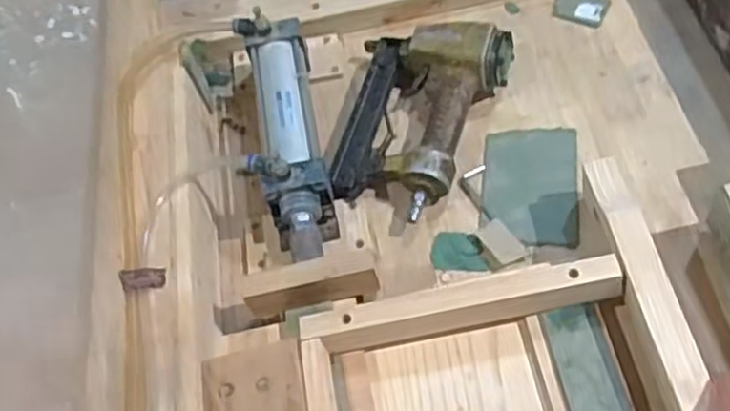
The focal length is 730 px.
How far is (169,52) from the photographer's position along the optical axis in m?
0.779

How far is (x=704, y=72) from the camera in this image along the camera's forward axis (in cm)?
77.1

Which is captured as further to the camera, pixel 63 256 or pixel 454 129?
pixel 454 129

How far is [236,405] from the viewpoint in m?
0.584

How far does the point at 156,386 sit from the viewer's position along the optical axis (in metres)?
0.582

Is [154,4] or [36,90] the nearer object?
[36,90]

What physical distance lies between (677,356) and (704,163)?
0.839 feet

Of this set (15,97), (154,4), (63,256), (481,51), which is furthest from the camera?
(154,4)

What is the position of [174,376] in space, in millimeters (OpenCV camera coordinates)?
(-149, 133, 586)

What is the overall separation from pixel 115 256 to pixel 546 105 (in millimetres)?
456

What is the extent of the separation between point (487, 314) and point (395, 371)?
0.095m

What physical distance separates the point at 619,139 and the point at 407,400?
1.140 feet

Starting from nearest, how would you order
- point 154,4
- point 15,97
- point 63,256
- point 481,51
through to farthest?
1. point 63,256
2. point 15,97
3. point 481,51
4. point 154,4

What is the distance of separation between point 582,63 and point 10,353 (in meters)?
0.622

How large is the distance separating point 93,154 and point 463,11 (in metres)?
0.460

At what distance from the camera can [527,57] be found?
2.667ft

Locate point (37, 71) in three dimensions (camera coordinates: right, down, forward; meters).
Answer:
(-0.300, -0.123, 0.686)

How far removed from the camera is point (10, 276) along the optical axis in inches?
22.80

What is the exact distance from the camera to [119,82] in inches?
28.21

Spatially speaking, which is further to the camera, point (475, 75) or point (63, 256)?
point (475, 75)

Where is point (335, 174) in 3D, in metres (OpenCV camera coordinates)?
(-0.029, -0.031, 0.738)

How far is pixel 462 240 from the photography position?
70.0 centimetres

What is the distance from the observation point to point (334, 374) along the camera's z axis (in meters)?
0.634
